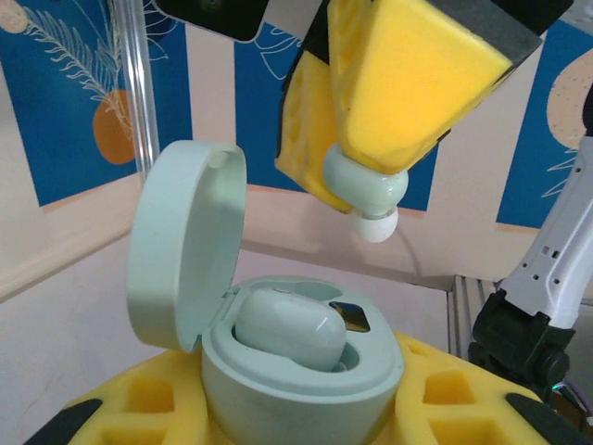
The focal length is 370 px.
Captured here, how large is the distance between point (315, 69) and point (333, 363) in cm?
9.1

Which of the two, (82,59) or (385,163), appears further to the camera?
(82,59)

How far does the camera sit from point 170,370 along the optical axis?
0.221 feet

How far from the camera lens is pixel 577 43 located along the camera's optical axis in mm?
543

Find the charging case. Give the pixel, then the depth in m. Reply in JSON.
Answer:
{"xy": [298, 394], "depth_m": 0.054}

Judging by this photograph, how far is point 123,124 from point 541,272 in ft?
2.709

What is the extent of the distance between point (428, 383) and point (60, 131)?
0.787 meters

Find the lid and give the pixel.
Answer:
(186, 243)

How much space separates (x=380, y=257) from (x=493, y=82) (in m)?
0.724

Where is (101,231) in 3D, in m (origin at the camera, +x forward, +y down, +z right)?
(0.800, 0.021, -0.432)

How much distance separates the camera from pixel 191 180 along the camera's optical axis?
0.054 m

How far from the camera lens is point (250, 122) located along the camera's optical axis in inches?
30.40

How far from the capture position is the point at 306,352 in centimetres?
6.0

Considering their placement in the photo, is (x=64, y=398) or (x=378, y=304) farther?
(x=378, y=304)

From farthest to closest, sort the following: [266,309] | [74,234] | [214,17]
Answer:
[74,234] → [214,17] → [266,309]

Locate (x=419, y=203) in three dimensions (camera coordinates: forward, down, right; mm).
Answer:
(710, -36, 238)

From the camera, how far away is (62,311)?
585 millimetres

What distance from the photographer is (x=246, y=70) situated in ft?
2.408

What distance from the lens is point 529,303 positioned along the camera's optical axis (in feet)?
1.214
